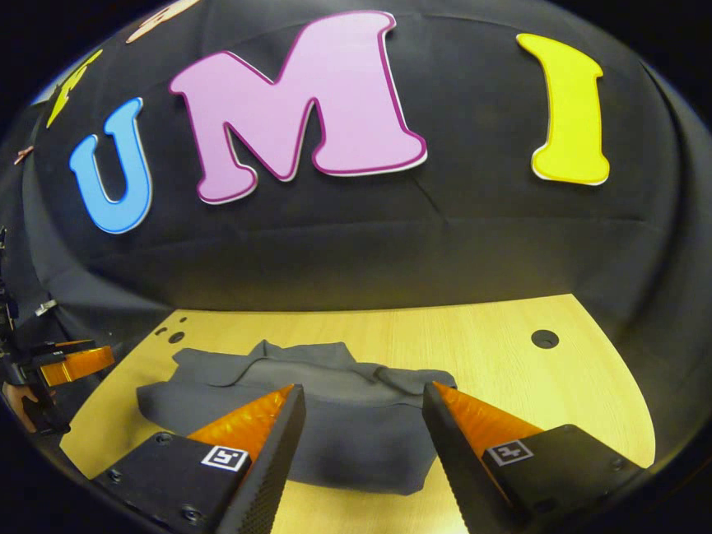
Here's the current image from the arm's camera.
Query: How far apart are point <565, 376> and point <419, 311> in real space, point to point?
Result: 32.8 cm.
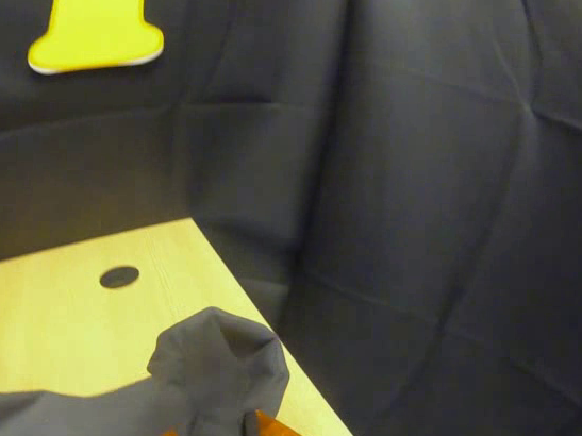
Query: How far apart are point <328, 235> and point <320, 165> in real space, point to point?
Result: 12.7 cm.
